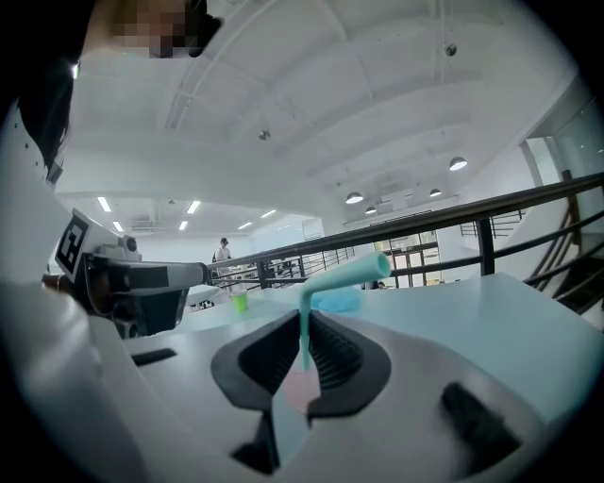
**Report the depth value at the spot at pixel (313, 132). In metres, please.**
That's 3.10 m.

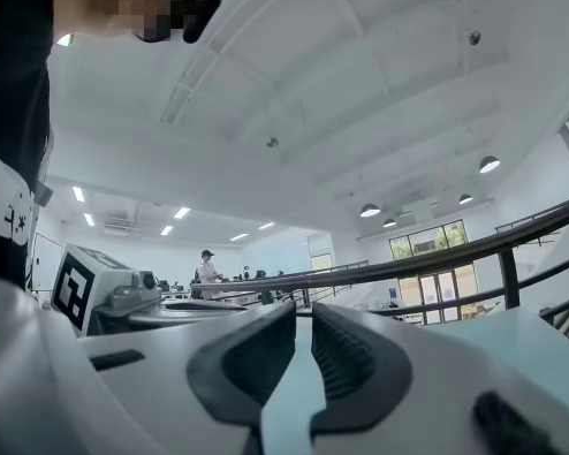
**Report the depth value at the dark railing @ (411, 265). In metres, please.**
That's 0.65 m.

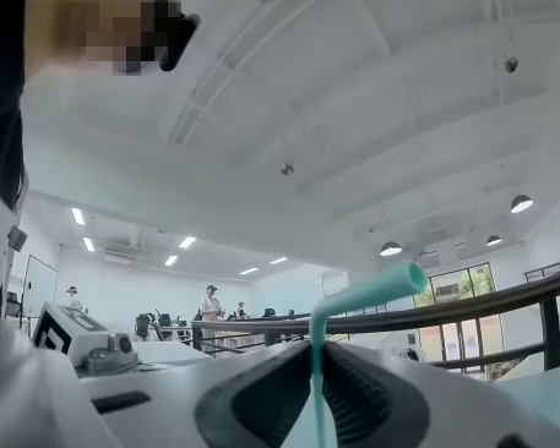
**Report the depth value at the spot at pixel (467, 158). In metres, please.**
That's 2.90 m.

